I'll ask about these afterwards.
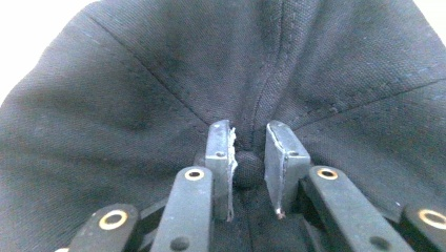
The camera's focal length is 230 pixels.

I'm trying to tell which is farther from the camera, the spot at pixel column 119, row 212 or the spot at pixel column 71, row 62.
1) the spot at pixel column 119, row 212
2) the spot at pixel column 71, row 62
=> 2) the spot at pixel column 71, row 62
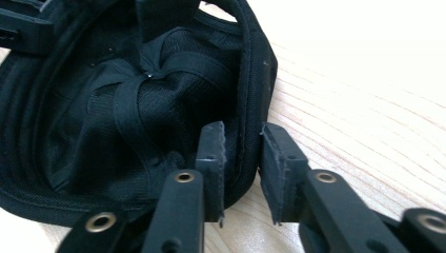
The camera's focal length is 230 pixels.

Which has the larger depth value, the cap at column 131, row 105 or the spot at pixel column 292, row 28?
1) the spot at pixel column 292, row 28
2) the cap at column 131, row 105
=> 1) the spot at pixel column 292, row 28
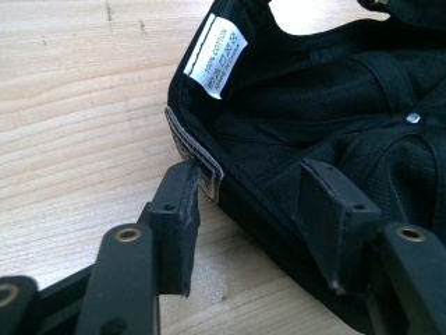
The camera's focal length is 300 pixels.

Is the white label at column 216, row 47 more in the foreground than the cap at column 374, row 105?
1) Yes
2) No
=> 1) Yes
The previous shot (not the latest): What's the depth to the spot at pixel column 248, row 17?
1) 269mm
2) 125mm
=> 2) 125mm
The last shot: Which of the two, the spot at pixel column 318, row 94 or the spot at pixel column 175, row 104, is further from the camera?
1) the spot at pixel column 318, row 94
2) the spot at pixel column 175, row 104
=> 1) the spot at pixel column 318, row 94
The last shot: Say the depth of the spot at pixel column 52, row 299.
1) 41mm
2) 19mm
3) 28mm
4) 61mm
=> 4) 61mm
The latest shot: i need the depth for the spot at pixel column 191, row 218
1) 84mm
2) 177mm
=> 1) 84mm
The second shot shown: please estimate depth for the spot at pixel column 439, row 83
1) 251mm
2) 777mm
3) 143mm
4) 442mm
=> 3) 143mm
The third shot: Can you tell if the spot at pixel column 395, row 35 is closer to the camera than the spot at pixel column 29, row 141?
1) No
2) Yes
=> 1) No
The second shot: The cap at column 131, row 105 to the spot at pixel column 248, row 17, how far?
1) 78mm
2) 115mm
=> 1) 78mm
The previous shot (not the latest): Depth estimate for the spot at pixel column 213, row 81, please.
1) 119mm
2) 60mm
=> 1) 119mm
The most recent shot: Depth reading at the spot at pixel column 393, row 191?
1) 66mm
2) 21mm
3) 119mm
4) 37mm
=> 3) 119mm
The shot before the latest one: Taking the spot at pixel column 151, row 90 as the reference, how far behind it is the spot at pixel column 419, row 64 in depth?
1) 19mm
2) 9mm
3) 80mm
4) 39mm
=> 4) 39mm
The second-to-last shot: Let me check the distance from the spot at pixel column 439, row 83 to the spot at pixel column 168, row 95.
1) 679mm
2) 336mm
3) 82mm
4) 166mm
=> 4) 166mm
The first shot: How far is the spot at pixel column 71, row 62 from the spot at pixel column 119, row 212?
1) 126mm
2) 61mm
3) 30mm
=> 2) 61mm
